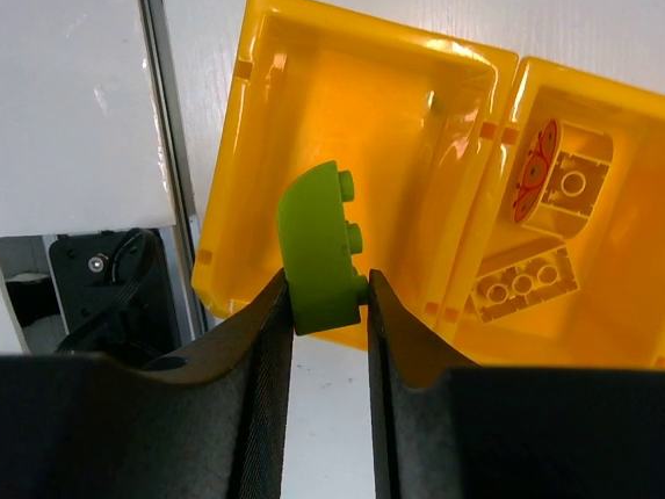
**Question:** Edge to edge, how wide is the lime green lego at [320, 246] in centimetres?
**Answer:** 2.3 centimeters

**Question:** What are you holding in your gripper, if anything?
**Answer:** A green toy brick

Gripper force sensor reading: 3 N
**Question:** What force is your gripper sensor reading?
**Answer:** My gripper force sensor reads 3 N.

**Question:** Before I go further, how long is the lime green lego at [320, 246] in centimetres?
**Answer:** 4.7 centimeters

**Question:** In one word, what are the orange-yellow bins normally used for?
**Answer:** Storage

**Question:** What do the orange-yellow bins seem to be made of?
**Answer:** Shiny plastic

